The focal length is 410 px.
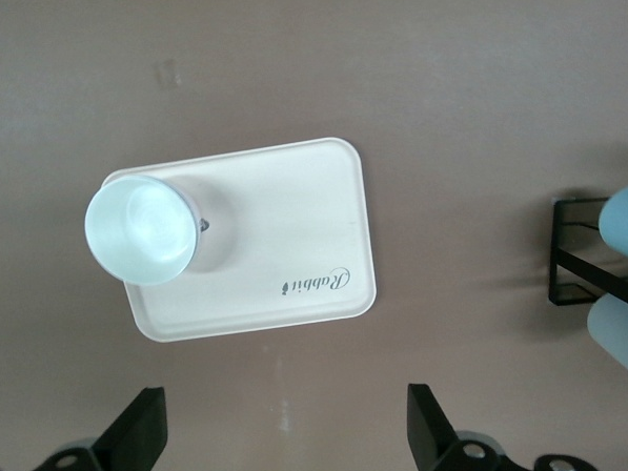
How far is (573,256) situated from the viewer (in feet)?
1.499

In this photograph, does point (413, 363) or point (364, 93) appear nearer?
point (364, 93)

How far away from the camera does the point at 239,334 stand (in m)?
0.531

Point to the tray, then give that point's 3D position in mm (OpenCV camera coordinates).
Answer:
(290, 234), at (-28, -1, 495)

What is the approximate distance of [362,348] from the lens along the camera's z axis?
1.752 ft

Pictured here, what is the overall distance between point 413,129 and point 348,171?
88mm

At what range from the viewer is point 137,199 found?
46.9 centimetres

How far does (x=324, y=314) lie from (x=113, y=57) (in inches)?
15.21

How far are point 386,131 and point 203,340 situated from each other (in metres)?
0.349

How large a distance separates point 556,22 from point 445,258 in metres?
0.283

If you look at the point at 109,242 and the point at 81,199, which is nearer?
the point at 109,242

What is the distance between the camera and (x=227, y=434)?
22.45 inches

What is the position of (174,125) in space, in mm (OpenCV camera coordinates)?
(-160, -126, 466)

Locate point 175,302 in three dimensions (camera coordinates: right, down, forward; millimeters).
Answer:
(-177, 85, 519)

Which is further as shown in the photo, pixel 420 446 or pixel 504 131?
pixel 504 131

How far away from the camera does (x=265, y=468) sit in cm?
58.4

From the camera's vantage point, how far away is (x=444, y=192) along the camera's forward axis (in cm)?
48.2

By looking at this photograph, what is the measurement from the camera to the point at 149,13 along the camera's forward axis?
0.437 meters
